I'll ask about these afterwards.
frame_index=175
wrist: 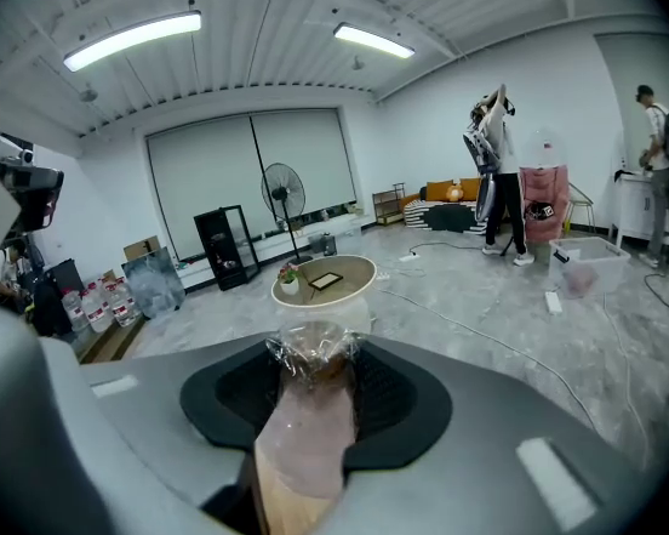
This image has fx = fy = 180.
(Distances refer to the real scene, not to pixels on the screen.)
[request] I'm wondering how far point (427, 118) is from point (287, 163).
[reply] 271 cm.
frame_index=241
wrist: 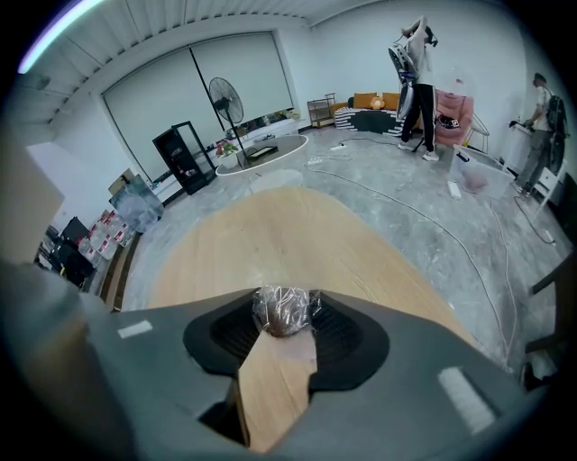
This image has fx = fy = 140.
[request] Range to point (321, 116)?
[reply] 293 cm.
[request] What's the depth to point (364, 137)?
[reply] 184 cm.
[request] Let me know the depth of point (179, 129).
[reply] 145 cm.
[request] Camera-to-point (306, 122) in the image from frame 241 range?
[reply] 289 cm.
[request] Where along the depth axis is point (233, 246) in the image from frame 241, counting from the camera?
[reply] 28 cm.
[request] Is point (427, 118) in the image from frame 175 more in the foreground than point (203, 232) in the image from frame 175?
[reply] No.
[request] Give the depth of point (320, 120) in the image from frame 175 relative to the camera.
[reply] 286 cm.
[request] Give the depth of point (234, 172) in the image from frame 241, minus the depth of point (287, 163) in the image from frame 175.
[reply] -218 cm.
